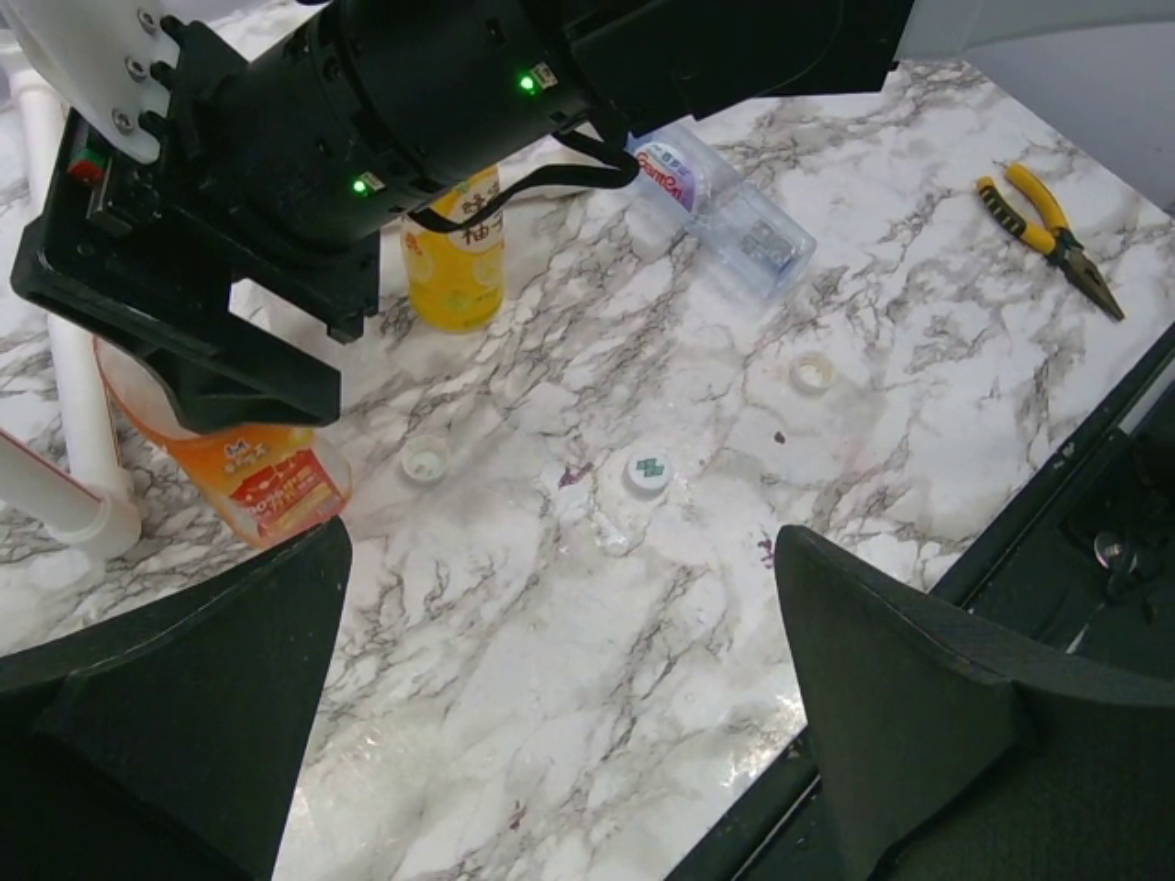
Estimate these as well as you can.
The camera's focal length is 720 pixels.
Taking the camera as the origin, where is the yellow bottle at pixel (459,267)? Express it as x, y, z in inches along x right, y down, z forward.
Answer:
-3.2, -4.4, 17.2
